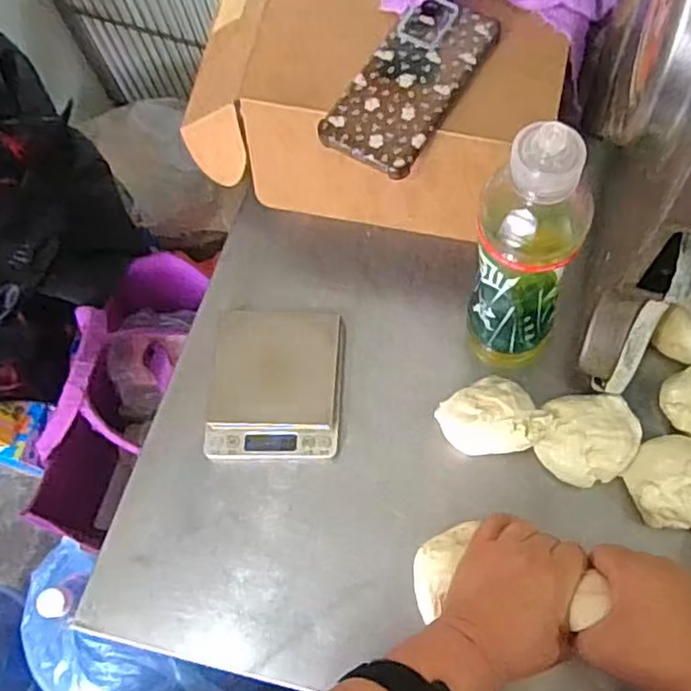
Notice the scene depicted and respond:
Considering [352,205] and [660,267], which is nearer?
[660,267]

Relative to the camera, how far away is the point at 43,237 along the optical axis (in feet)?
2.503

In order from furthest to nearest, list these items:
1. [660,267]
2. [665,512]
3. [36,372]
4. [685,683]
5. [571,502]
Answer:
1. [571,502]
2. [36,372]
3. [665,512]
4. [660,267]
5. [685,683]

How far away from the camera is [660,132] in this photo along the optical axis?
0.307 m

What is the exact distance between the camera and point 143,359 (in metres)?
0.876

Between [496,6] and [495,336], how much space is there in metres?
0.279

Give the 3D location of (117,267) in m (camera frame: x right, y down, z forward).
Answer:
(-0.256, -0.085, 0.824)

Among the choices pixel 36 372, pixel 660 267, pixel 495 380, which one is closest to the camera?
pixel 660 267

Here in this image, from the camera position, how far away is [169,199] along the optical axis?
1.024 meters

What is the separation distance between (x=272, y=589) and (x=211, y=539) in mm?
63

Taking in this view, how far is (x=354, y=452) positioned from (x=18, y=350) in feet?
1.396

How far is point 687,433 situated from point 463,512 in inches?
7.44

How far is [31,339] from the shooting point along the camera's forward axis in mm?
763

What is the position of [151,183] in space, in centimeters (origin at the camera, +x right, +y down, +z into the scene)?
(-26.3, -22.0, 100.9)

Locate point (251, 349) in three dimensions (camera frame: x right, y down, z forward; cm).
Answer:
(-7.4, 0.5, 55.8)

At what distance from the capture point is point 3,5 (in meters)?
1.034

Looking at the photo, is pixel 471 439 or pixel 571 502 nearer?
pixel 471 439

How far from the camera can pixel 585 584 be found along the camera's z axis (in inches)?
15.76

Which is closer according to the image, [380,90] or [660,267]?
[660,267]

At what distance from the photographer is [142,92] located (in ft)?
4.104

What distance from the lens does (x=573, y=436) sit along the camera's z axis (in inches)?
18.91

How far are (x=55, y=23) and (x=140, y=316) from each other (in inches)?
21.03

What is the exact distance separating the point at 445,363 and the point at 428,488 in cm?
11.1
